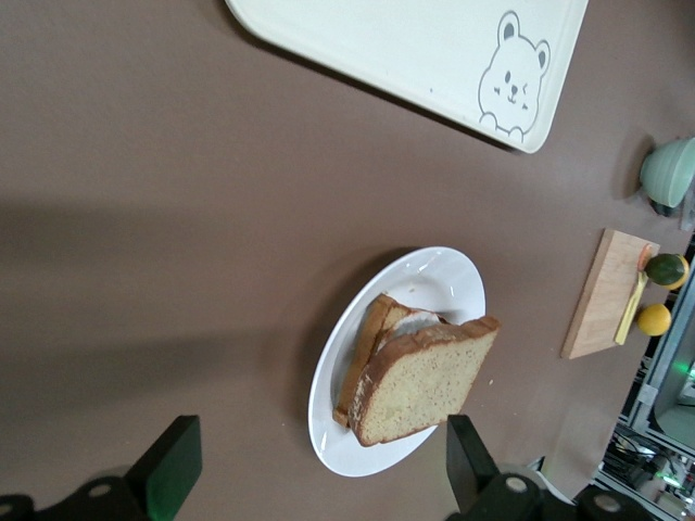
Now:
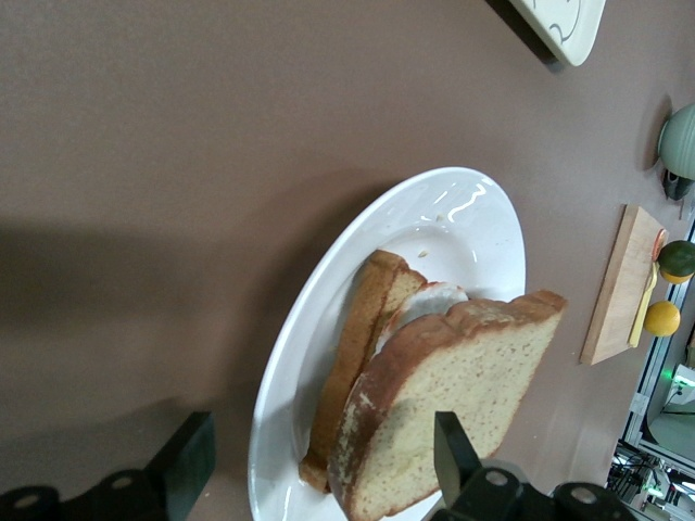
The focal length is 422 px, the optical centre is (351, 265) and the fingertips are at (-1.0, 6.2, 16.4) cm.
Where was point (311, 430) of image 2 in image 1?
[340, 393]
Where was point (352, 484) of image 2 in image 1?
[360, 421]
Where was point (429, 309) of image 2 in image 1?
[411, 328]
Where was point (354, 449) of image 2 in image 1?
[362, 403]
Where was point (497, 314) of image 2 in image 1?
[444, 335]
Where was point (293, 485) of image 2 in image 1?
[330, 423]
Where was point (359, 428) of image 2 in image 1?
[364, 392]
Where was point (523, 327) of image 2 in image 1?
[464, 341]
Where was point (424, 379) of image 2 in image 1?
[399, 369]
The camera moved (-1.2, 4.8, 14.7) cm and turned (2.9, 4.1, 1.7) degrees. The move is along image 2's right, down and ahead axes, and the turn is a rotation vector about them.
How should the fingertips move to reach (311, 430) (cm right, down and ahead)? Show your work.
Match in image 1: (340, 393)
Lens distortion: small
Without the rotation = (340, 393) rotated by (-2.9, -4.1, -1.7) degrees = (313, 418)
Parallax in y = 418 - 430 = -12 px
Pixels from centre = 418 - 265 = 153 px
Depth = (focal length * move down - pixels from centre * move ahead) / parallax = (422 * 4.8 - 153 * 14.7) / (-12) = (2025.6 - 2249.1) / (-12) = -223.5 / (-12) = 18.6 cm
Right of the camera = (x - centre x) * depth / focal length = (311 - 351) * 18.6 / 422 = -1.8 cm
Down from the camera = (y - centre y) * depth / focal length = (430 - 265) * 18.6 / 422 = 7.3 cm
From the fingertips = (right, down, depth) - fingertips = (-1.8, 7.3, 18.6) - (-1.0, 6.2, 16.4) = (-0.8, 1.1, 2.2) cm
Between the fingers? no
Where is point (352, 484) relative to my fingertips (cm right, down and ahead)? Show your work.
Match in image 1: (360, 421)
Lens distortion: small
Without the rotation = (360, 421) rotated by (-2.9, -4.1, -1.7) degrees = (335, 446)
Parallax in y = 446 - 484 = -38 px
Pixels from centre = 446 - 265 = 181 px
Depth = (focal length * move down - pixels from centre * move ahead) / parallax = (422 * 4.8 - 181 * 14.7) / (-38) = (2025.6 - 2660.7) / (-38) = -635.1 / (-38) = 16.7 cm
Right of the camera = (x - centre x) * depth / focal length = (352 - 351) * 16.7 / 422 = 0.0 cm
Down from the camera = (y - centre y) * depth / focal length = (484 - 265) * 16.7 / 422 = 8.7 cm
From the fingertips = (right, down, depth) - fingertips = (0.0, 8.7, 16.7) - (-1.0, 6.2, 16.4) = (1.0, 2.5, 0.3) cm
Between the fingers? no
